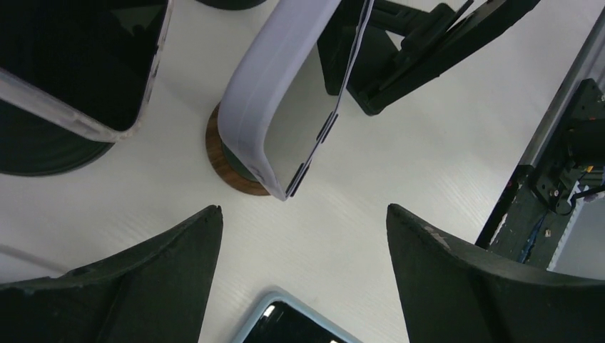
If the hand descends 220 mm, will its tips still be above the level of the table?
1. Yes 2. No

2. No

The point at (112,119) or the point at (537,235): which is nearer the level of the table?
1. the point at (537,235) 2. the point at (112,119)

1. the point at (537,235)

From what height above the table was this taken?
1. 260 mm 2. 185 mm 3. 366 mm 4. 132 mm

1. 260 mm

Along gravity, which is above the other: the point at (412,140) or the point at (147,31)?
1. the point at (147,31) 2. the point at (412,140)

1. the point at (147,31)

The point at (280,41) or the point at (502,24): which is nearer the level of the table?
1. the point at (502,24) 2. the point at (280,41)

1. the point at (502,24)

